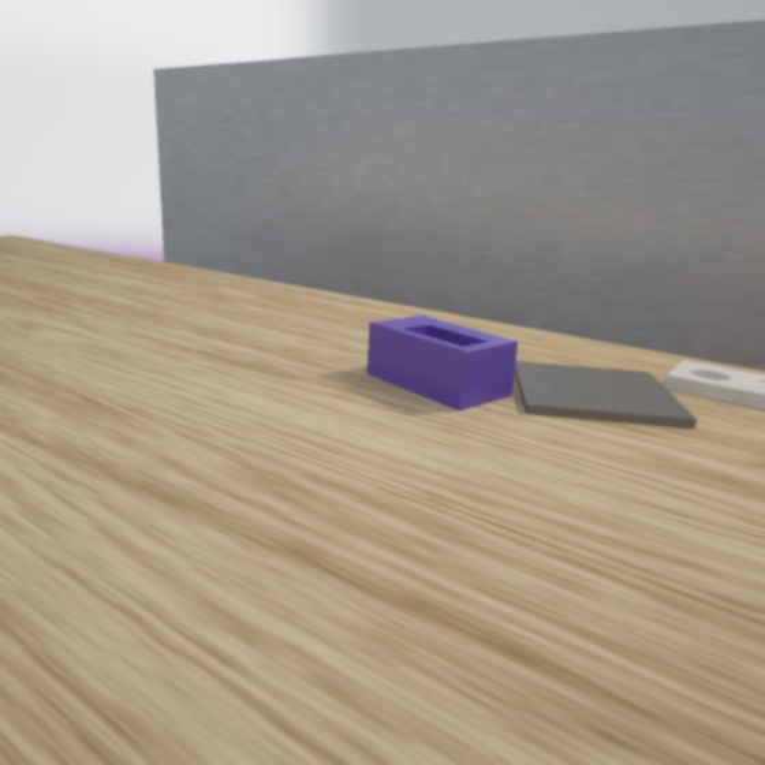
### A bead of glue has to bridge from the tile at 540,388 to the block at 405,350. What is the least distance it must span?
Approximately 0.6 centimeters

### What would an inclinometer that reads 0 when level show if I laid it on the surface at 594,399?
Approximately 0°

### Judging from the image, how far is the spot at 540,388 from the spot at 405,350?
Approximately 8.6 centimeters

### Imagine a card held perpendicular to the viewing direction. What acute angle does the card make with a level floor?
Approximately 72°

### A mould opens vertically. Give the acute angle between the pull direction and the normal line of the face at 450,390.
Approximately 90°

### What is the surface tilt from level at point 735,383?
Approximately 4°

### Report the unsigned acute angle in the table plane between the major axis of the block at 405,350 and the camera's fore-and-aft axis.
Approximately 42°

